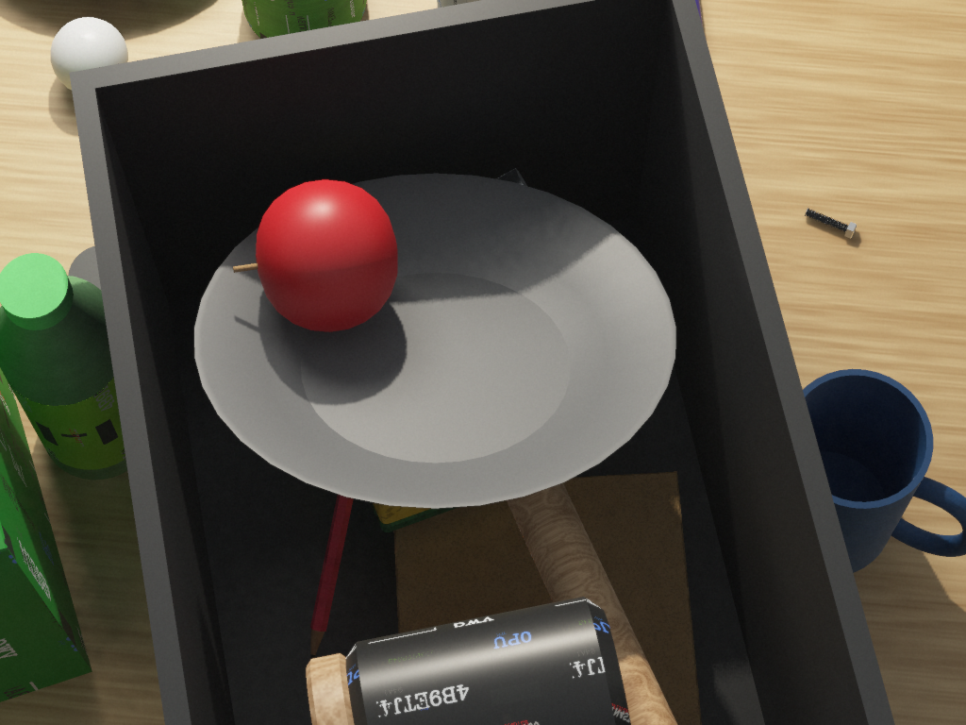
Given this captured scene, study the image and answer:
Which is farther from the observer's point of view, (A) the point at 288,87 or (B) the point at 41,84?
(B) the point at 41,84

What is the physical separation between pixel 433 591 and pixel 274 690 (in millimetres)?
101

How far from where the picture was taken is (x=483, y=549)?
97.7 cm

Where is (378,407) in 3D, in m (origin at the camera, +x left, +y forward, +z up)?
(0.043, 0.892, -0.018)

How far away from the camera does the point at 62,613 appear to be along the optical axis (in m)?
0.971

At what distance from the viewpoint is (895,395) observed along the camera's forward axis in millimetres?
969

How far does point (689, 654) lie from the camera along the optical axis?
958 mm

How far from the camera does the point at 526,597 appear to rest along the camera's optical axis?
38.12 inches

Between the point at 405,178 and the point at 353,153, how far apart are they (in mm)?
35

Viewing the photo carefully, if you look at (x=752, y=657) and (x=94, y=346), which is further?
(x=752, y=657)

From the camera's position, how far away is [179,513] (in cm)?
91.6

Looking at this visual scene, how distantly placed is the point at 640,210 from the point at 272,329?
0.826 feet

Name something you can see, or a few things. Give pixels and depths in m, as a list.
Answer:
- bottle [61,364]: 0.939 m
- ball [86,47]: 1.104 m

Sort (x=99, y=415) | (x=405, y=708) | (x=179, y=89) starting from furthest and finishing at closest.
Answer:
(x=99, y=415), (x=179, y=89), (x=405, y=708)

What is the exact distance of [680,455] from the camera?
1058 mm

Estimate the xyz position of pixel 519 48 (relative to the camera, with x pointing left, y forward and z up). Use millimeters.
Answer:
(-16, 928, 134)

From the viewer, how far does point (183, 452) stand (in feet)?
3.290

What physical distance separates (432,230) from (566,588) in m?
0.179
